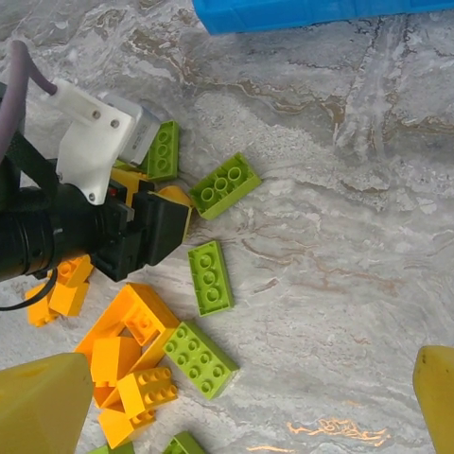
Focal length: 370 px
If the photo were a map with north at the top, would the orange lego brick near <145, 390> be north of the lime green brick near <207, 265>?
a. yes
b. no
b
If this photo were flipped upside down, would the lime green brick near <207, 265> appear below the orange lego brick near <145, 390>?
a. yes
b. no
a
